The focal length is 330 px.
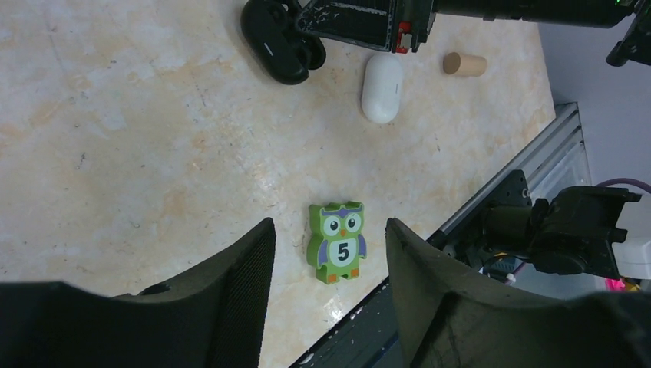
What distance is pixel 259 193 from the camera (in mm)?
272

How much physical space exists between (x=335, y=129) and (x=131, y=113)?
0.538 feet

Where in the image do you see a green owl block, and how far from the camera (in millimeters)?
(336, 241), 294 millimeters

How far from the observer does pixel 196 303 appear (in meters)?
0.062

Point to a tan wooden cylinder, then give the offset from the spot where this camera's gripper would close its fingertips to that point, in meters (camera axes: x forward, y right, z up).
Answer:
(464, 64), offset (0.220, 0.149, 0.153)

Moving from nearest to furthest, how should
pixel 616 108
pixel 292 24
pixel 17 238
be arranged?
pixel 17 238 < pixel 292 24 < pixel 616 108

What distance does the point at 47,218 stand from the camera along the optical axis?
0.654ft

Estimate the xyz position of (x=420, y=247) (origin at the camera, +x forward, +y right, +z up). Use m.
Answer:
(0.107, 0.029, -0.020)

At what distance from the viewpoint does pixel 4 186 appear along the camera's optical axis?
7.41 inches

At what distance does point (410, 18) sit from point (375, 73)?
10.2cm

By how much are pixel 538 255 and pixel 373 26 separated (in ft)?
0.947

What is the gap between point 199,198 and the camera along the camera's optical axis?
0.809 ft

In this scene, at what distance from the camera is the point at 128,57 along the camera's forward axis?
21.7 cm

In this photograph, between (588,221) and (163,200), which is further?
(588,221)

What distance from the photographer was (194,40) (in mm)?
238

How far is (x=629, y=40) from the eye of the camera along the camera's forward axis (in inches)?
6.67

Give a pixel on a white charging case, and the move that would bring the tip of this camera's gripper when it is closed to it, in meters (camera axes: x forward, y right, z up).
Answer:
(382, 86), offset (0.159, 0.048, 0.110)

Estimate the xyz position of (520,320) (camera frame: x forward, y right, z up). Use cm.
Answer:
(4.6, 2.7, -1.9)

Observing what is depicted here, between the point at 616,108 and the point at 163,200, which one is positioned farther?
the point at 616,108

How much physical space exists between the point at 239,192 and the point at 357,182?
0.383 ft
